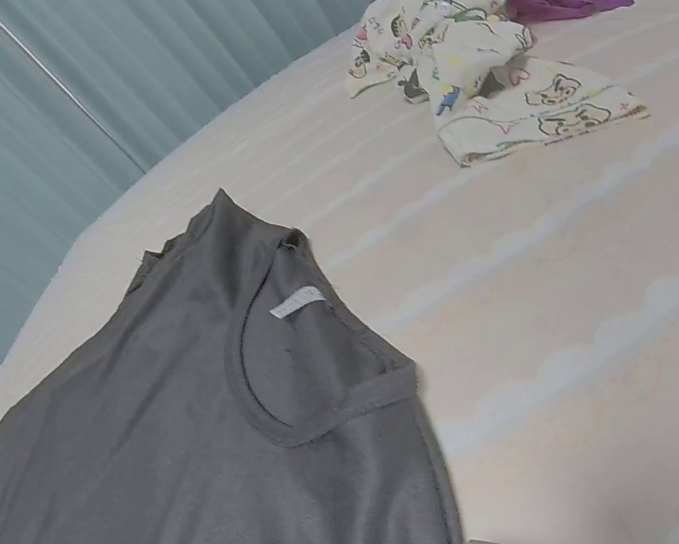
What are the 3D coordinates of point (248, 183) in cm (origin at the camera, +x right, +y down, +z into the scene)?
(-11.4, -11.7, 47.9)

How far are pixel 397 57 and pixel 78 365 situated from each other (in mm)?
514

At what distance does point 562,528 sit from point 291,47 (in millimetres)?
1741

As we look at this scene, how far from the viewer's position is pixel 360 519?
0.388 feet

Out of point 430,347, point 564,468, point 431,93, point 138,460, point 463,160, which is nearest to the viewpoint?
point 564,468

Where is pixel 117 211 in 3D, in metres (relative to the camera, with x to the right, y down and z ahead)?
(-0.664, -0.212, 1.037)

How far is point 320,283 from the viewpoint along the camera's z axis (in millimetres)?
236

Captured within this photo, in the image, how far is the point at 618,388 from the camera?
117 mm

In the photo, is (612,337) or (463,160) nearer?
(612,337)

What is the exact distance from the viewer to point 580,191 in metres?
0.202

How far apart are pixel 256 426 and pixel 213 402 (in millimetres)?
43

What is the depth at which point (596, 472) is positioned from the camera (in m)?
0.101

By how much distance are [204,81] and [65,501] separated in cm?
159.6

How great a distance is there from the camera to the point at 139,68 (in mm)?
1325

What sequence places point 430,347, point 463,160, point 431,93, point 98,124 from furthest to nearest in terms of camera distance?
1. point 98,124
2. point 431,93
3. point 463,160
4. point 430,347

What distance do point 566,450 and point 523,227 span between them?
12.5cm

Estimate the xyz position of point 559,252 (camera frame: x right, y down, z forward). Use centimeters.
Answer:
(10.9, -1.4, 17.7)

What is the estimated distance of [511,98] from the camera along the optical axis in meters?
0.311

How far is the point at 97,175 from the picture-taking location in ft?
4.837

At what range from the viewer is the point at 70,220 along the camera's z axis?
59.96 inches

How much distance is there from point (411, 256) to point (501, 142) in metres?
0.116

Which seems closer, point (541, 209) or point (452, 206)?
point (541, 209)

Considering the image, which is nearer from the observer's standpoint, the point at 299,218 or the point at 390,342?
the point at 390,342
